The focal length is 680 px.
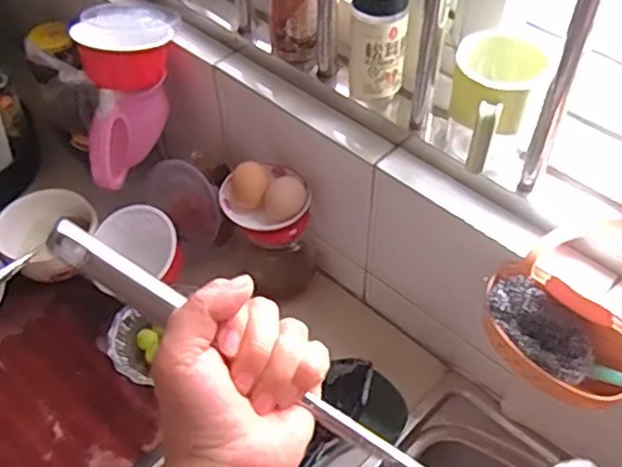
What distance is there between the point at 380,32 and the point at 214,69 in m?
0.26

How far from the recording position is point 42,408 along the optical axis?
75.4 centimetres

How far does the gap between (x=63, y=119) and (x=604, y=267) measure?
0.75 m

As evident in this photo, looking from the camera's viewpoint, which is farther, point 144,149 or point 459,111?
point 144,149

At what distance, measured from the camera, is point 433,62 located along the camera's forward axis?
64.5 cm

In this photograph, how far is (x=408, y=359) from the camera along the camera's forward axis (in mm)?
875

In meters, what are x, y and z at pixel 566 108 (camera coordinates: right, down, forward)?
(0.211, -0.101, 0.565)

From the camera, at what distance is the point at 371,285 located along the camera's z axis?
86.5 centimetres

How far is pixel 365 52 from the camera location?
0.68 meters

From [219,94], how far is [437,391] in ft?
1.48

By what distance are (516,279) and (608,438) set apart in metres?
0.23

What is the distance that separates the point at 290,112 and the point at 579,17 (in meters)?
0.39

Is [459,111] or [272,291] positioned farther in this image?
[272,291]

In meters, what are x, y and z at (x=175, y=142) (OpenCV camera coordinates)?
(-0.179, -0.118, 0.907)

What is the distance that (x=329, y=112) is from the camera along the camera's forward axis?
0.83 m

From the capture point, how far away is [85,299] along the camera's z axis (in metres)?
0.87

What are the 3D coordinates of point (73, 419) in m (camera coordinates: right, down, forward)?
(-0.268, 0.211, 0.755)

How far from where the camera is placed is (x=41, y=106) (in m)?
0.99

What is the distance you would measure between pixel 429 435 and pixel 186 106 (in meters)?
0.51

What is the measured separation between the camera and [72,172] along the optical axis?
1019 mm
